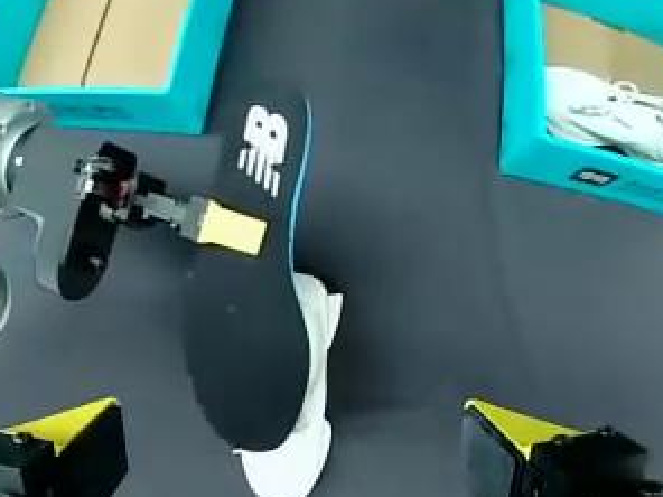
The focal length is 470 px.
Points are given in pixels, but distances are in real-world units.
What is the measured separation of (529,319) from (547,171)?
0.19 metres

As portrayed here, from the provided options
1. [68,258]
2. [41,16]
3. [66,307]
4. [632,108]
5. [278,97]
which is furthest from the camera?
[41,16]

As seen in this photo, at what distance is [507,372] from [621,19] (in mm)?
567

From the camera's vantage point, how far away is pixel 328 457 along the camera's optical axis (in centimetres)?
55.9

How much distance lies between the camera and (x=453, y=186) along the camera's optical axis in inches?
23.19

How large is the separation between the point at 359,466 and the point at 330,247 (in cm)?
28.5

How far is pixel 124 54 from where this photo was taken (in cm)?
61.5

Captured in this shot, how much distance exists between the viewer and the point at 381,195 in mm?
591

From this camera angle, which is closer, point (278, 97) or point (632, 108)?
point (278, 97)

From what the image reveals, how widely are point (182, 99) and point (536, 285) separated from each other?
0.50m

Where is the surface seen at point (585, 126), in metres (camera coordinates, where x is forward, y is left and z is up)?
(0.529, -0.330, 0.153)

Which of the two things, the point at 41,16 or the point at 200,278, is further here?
the point at 41,16

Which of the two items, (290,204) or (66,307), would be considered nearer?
(290,204)

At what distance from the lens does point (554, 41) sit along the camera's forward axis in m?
0.60

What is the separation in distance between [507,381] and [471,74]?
1.356 feet

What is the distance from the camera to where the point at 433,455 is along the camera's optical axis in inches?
21.93

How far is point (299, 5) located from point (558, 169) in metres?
0.42

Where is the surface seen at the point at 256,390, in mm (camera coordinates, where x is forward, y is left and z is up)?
(313, 51, -99)

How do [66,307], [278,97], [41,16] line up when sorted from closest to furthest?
[278,97] < [66,307] < [41,16]

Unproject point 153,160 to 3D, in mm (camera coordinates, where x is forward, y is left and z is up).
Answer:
(603, 242, 121)

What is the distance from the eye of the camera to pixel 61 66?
24.28 inches

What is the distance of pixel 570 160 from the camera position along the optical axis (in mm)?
488

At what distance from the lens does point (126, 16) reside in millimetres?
622
